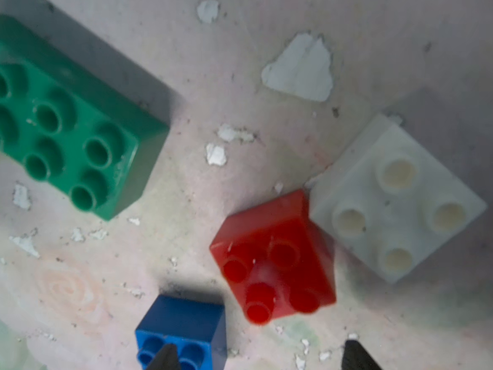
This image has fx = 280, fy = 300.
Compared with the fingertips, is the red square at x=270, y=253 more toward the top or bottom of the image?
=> The red square at x=270, y=253 is nearer the top of the image than the fingertips.
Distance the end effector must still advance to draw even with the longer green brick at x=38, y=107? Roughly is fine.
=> Looking down the gripper's axis, the fingertips are behind the longer green brick at x=38, y=107 by 2 cm.
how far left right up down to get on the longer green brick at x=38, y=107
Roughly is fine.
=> You point straight at the longer green brick at x=38, y=107 after moving 6 cm to the left and 7 cm up.
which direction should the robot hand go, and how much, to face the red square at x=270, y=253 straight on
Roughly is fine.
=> To face the red square at x=270, y=253 head-on, the hand should translate 0 cm to the right and 4 cm up.
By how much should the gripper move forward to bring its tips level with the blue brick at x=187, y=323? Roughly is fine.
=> The forward distance from the fingertips along the gripper's pointing direction to the blue brick at x=187, y=323 is 2 cm.
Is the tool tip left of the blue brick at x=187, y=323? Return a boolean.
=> false
